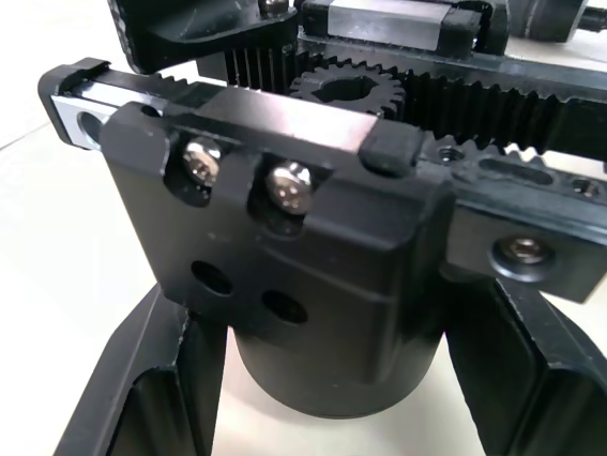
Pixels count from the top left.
Of the pair the surface at (6, 148) and the surface at (556, 407), the one farther out is the surface at (6, 148).
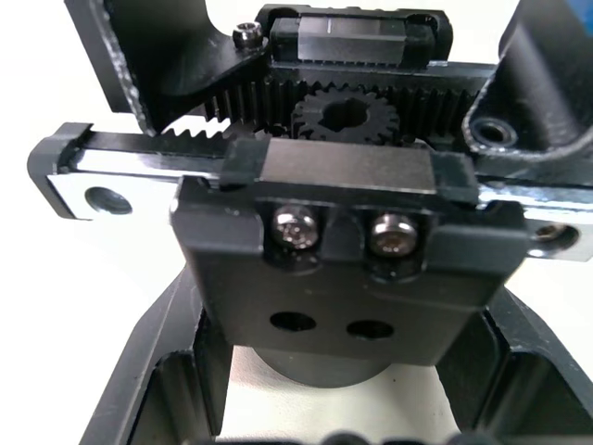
Of the pair the surface at (372, 368) and the surface at (95, 133), the one farther out is the surface at (372, 368).
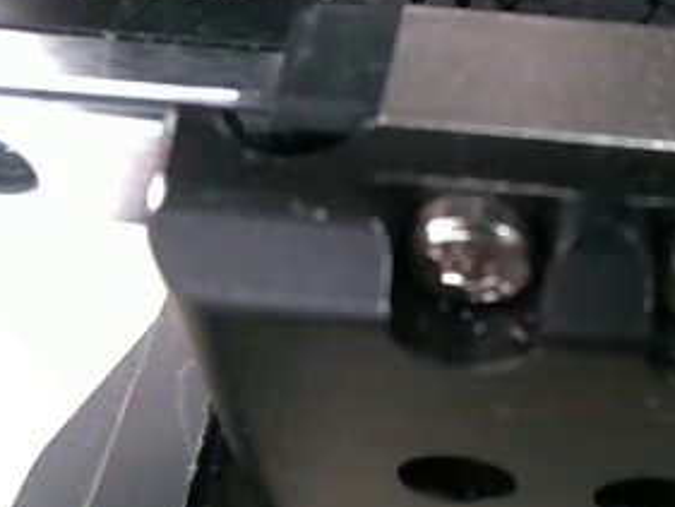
Of the pair the surface at (8, 301) and the surface at (162, 390), the one farther out is the surface at (8, 301).
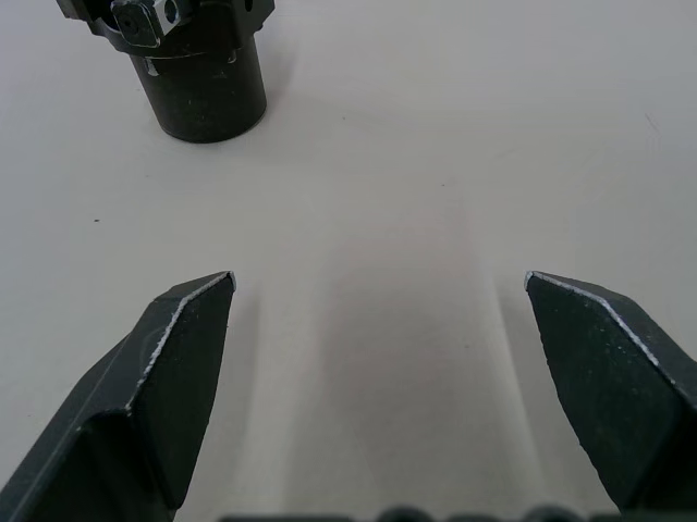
Of the pair the surface at (138, 359) and the surface at (405, 348), the one farther out is the surface at (405, 348).
